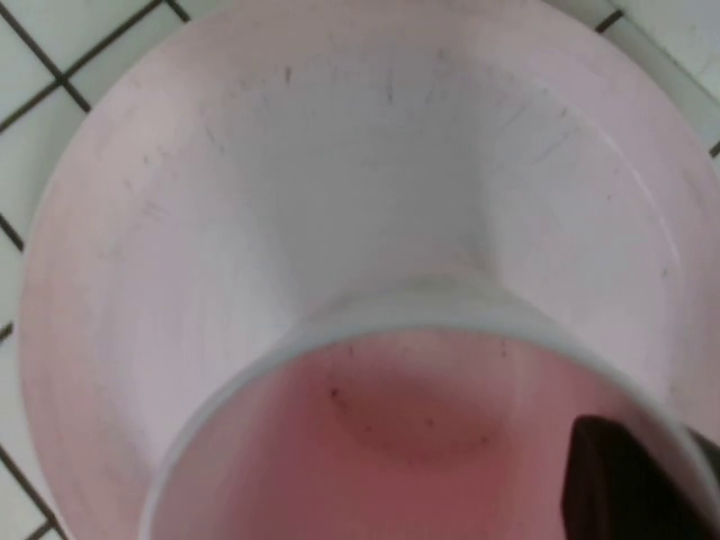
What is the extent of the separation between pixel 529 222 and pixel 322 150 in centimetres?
7.0

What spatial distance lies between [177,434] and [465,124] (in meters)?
0.132

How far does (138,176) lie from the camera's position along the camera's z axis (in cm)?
21.7

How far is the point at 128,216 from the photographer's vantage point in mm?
216

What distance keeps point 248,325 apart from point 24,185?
0.299 ft

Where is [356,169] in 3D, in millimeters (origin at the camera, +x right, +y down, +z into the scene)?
(2, -35, 218)

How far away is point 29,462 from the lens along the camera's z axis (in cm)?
21.7

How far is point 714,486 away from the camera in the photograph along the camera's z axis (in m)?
0.089

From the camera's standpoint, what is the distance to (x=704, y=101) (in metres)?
0.207

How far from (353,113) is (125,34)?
8.7 cm

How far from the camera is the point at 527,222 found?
214 millimetres

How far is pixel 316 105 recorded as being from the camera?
21.7cm

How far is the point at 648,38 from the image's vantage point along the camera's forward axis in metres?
0.210

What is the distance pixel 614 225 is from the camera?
213 millimetres

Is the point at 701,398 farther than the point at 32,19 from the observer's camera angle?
No

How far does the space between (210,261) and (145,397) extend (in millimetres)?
47

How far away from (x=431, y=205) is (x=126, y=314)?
0.334 ft

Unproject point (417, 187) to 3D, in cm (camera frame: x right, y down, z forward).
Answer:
(2.1, -2.9, 21.7)

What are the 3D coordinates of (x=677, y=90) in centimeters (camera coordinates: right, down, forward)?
(10.0, -5.7, 20.9)
